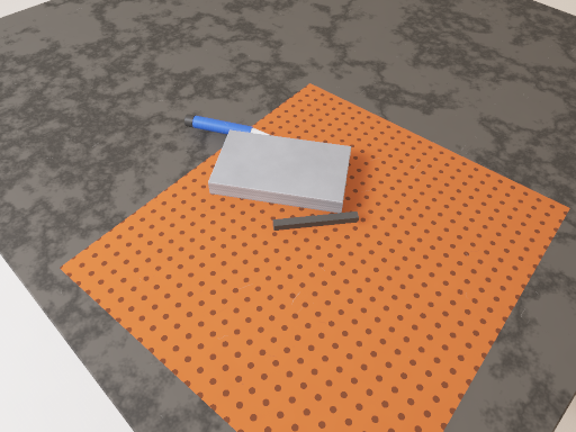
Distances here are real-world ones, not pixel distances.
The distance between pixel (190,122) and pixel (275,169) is 16.4 centimeters.
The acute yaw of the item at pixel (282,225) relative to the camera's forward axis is 81°.
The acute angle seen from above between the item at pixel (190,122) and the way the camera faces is 75°.
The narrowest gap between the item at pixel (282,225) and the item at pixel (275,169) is 0.6 centimeters.
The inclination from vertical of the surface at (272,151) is 90°.
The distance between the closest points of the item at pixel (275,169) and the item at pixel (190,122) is 0.5 centimeters.
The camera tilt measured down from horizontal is 50°.
